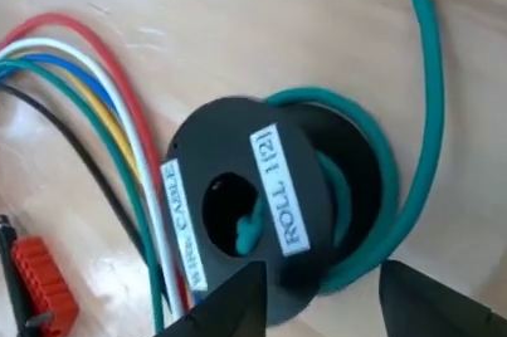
the small black spool at pixel (263, 208) fingertip range	25 mm.
